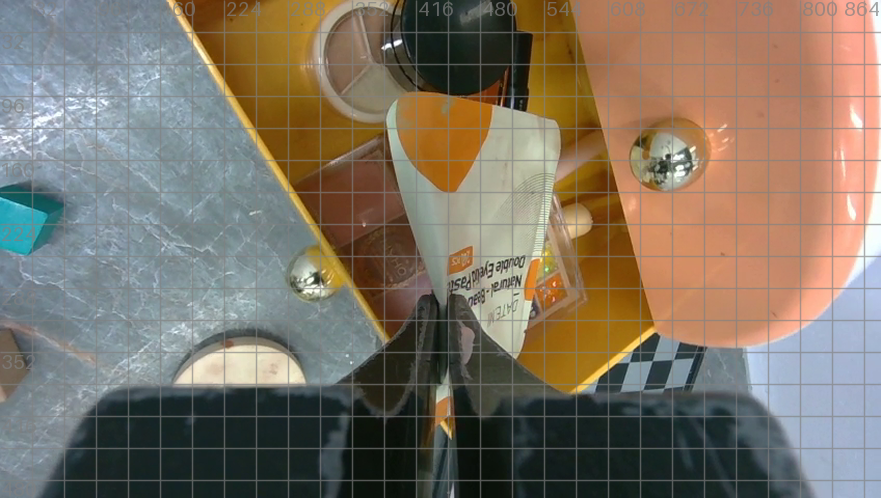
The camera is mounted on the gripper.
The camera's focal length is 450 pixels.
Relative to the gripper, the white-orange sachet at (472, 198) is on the right.
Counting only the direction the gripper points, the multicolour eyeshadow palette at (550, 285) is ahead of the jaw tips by 0.058 m.
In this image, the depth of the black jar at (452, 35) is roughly 0.163 m.
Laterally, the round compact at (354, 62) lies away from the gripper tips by 0.036 m to the left.
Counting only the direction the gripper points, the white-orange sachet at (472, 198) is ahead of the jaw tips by 0.025 m.
